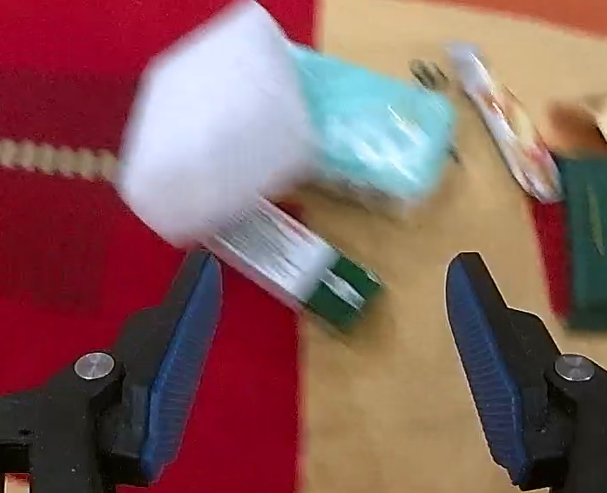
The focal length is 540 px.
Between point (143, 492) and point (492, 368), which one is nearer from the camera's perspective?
point (492, 368)

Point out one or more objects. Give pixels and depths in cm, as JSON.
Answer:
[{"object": "white foam block", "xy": [210, 126], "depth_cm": 14.5}, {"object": "green-ended box", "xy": [297, 257], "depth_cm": 18.1}]

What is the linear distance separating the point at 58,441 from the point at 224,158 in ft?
0.311

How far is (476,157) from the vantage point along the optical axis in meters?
0.234

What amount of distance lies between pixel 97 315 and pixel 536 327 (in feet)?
0.479

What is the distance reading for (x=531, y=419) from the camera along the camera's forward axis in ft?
0.248

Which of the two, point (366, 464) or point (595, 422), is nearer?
point (595, 422)

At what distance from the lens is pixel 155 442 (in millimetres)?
77

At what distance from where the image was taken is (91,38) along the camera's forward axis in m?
0.233

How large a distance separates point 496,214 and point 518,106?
0.054 metres

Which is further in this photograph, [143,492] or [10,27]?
[10,27]

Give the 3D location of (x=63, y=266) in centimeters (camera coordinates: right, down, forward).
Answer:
(-8.9, 1.1, 18.7)

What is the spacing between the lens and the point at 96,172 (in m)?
0.204

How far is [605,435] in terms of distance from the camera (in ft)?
0.219

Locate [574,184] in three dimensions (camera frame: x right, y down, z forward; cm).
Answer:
(12.2, -2.4, 22.0)

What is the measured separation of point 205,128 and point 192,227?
31 mm

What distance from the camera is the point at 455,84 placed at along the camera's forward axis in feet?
0.818

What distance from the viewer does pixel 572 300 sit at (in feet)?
0.663
